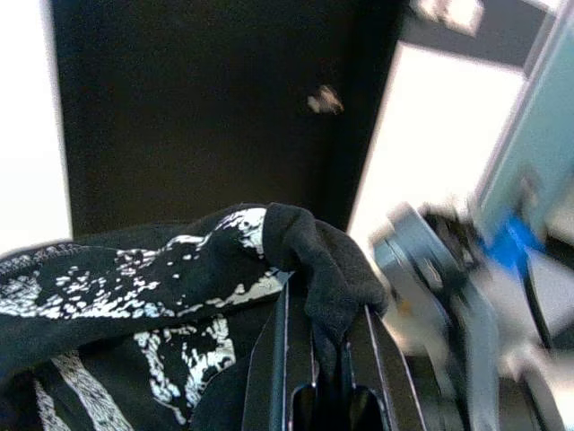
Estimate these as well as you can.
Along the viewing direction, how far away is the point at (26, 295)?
about 12.2 centimeters
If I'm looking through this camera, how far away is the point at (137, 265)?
about 12.0 centimeters
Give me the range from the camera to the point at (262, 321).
about 10.5 centimeters
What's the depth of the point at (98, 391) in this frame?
about 11.4 centimeters
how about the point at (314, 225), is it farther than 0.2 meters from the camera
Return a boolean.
false
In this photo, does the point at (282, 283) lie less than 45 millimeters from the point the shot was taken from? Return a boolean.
false
